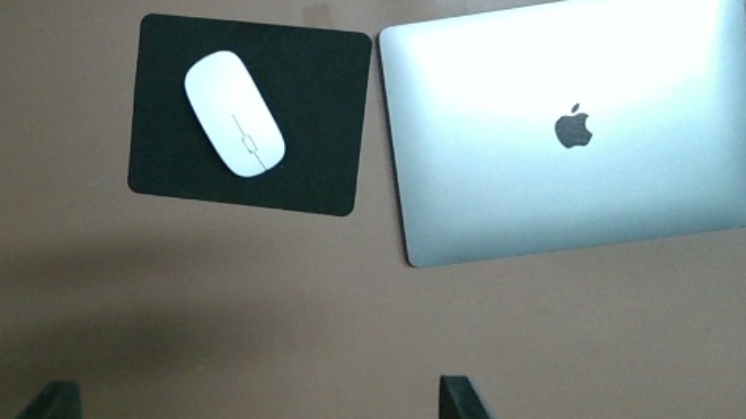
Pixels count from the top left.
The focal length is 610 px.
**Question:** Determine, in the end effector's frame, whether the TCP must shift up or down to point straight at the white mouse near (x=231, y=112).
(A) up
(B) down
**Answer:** A

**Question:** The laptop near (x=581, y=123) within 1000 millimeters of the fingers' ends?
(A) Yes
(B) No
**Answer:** A

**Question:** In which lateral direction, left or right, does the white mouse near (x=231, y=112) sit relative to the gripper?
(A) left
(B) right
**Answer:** A

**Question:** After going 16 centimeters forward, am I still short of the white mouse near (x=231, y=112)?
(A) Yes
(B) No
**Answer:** A

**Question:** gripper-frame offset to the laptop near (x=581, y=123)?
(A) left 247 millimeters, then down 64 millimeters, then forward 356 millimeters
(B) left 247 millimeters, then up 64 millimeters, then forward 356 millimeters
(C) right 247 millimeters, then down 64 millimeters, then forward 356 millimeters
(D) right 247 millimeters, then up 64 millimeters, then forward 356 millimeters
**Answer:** D

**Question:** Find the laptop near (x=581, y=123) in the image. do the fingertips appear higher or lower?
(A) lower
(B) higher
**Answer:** A

